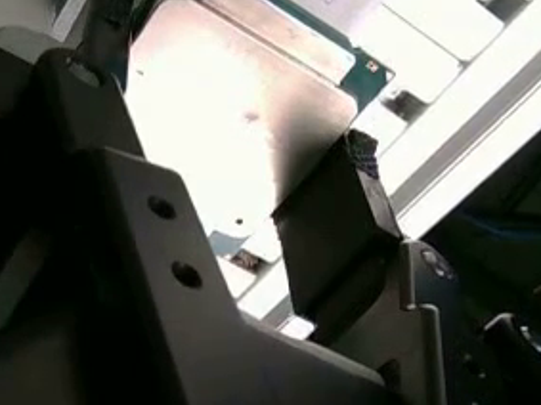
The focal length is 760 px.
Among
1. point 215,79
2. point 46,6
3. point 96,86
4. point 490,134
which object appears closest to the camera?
point 96,86

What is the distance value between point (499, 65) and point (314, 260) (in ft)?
0.401

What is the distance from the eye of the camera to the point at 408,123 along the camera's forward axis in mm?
257

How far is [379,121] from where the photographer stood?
0.831ft

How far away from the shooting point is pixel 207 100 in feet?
0.498

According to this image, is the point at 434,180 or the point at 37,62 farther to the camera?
the point at 434,180

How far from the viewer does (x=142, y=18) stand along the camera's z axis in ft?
0.474

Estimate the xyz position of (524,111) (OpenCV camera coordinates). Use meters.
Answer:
(0.079, -0.028, 0.256)

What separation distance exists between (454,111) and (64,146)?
18.0 centimetres

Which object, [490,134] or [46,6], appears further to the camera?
[490,134]

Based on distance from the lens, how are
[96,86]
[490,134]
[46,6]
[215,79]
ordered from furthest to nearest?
1. [490,134]
2. [46,6]
3. [215,79]
4. [96,86]

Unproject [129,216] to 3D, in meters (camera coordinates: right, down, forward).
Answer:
(-0.016, 0.002, 0.086)

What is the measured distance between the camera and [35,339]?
0.247ft

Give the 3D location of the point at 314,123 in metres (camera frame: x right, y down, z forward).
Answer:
(0.009, -0.016, 0.161)

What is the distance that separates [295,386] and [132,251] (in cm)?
2.7

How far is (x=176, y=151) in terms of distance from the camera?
0.155 meters

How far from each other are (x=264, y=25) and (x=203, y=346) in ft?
0.294

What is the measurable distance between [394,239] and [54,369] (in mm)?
82

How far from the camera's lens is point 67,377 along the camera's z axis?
0.241 feet

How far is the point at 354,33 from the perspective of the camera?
0.232m

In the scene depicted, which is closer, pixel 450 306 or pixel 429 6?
pixel 450 306

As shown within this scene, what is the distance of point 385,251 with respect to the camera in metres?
0.143

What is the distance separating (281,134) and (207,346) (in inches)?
3.49
